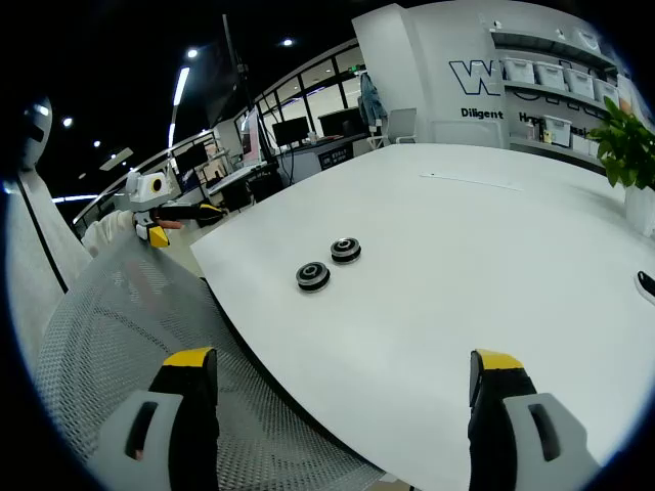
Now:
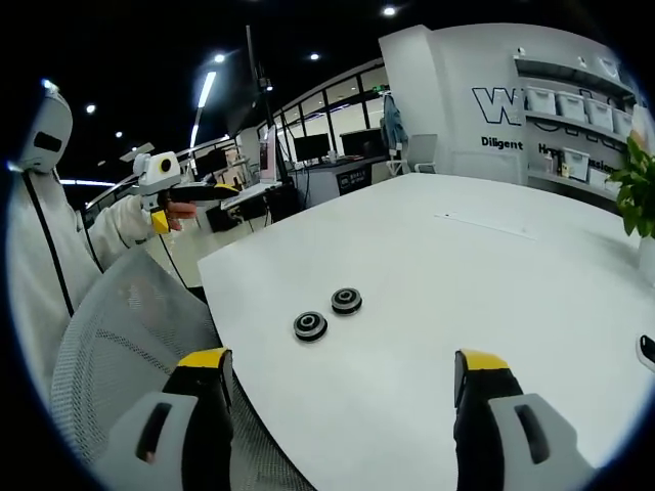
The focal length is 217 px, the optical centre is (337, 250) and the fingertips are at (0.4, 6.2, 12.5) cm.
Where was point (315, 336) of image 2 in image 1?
[318, 285]
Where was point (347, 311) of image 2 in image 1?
[347, 258]
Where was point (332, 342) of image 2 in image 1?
[335, 289]
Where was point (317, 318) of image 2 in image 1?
[319, 267]
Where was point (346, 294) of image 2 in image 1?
[344, 242]
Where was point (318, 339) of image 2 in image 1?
[322, 287]
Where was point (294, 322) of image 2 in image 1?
[296, 273]
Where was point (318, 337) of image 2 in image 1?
[321, 285]
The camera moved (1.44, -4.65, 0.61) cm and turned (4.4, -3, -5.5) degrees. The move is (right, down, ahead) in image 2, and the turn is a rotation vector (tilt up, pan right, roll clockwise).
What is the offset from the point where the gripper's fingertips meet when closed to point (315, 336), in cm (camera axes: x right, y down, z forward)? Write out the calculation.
Same point in image 1: (318, 285)
Lens distortion: too large to triangulate
Depth ≈ 25.4 cm
Right of the camera ≈ -2.8 cm
Down from the camera ≈ 10.7 cm
From the fingertips = (right, down, depth) - fingertips = (-2.8, 10.7, 25.4) - (0.4, 6.2, 12.5) = (-3.2, 4.5, 12.9) cm
Would the fingertips close on that exact spot? no
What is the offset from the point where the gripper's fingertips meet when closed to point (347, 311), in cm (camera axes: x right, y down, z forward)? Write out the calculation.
Same point in image 1: (347, 258)
Lens distortion: small
Corrected for the turn = (347, 258) rotated by (-4.4, 3, 5.5) degrees = (357, 276)
Shift in y = 276 - 311 = -35 px
Pixels from centre = 276 - 250 = 26 px
Depth = (focal length * move down - pixels from centre * move ahead) / shift = (217 * (-4.65) - 26 * 0.61) / (-35) = (-1009.05 - 15.86) / (-35) = -1024.91 / (-35) = 29.3 cm
Right of the camera ≈ 1.4 cm
Down from the camera ≈ 8.5 cm
From the fingertips = (right, down, depth) - fingertips = (1.4, 8.5, 29.3) - (0.4, 6.2, 12.5) = (1.0, 2.3, 16.8) cm
Would the fingertips close on that exact spot? no
